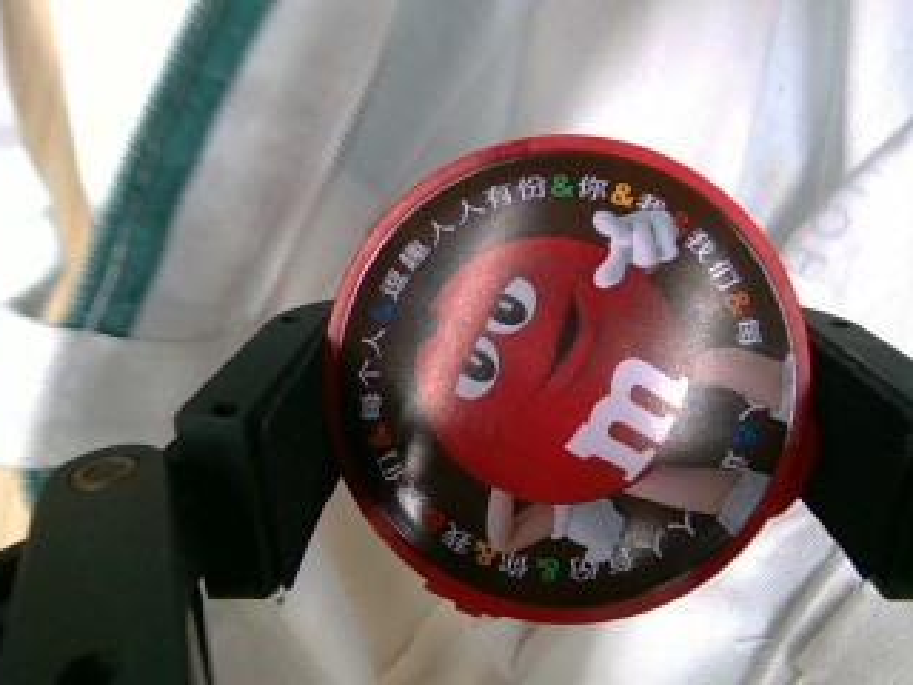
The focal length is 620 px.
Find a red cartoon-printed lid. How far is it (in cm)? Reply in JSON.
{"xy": [569, 352], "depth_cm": 7.4}
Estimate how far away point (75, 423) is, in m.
0.099
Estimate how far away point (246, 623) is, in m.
0.117
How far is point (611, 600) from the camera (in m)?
0.075
